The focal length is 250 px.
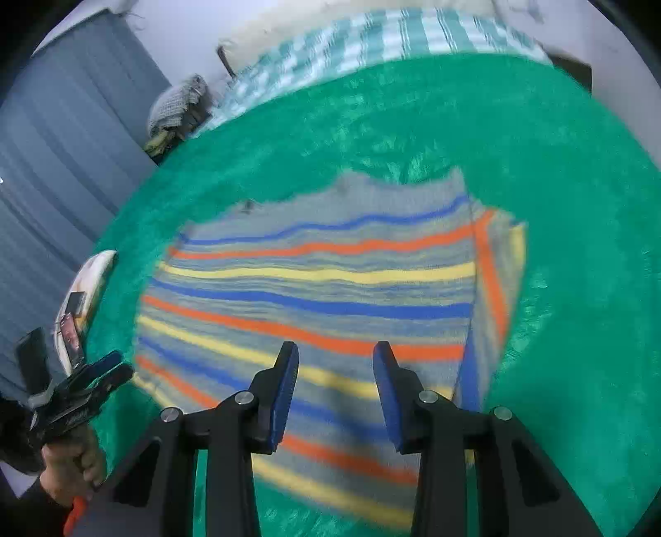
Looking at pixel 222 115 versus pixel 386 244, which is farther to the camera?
pixel 222 115

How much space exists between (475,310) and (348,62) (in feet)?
3.298

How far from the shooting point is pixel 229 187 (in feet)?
1.213

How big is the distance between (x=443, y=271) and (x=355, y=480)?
0.146 m

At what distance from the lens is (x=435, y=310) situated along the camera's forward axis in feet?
0.491

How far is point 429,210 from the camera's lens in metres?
0.188

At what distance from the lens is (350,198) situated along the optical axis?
22.6 centimetres

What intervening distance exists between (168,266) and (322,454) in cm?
31.4

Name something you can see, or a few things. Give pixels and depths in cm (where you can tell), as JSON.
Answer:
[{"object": "small knitted sweater", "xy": [313, 298], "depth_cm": 19.1}, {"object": "green checked blanket", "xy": [372, 37]}]

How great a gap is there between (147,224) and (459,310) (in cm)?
63.9

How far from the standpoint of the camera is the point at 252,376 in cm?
17.5

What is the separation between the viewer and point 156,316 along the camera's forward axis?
9.88 inches

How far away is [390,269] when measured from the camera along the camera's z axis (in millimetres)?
177

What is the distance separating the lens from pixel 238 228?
27.6 cm

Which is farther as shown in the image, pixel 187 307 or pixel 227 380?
pixel 187 307

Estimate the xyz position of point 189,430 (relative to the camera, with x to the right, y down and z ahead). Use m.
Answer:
(-0.048, 0.049, 0.062)

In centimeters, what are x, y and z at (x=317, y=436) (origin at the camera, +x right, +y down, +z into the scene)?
(-1.1, 9.8, 13.7)

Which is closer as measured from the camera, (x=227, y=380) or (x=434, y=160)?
(x=227, y=380)
